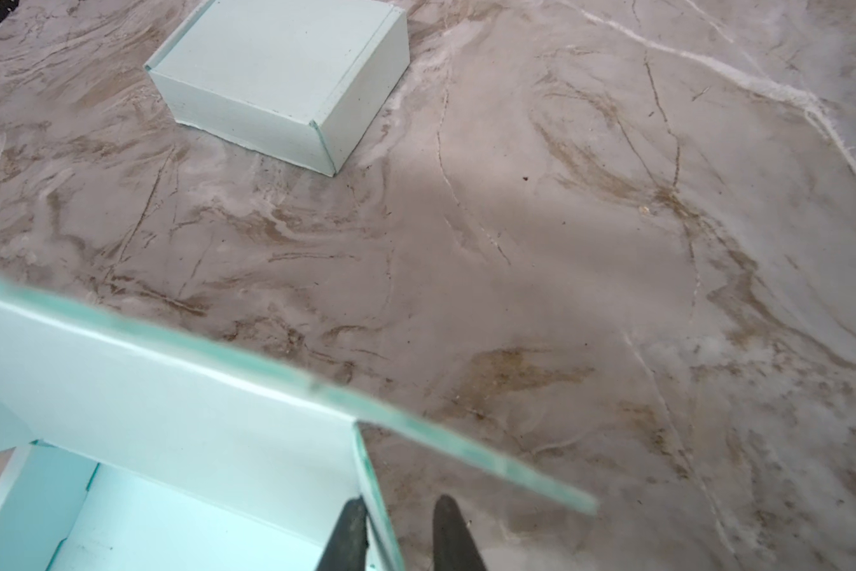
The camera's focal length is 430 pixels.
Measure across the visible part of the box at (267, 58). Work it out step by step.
Real size ≈ 16.1 cm
Endpoints: (177, 28), (385, 98)
Apparent size = √((385 - 177)² + (98 - 28)²) = 219 px
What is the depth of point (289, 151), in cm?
28.0
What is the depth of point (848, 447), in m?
0.17
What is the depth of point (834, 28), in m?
0.26
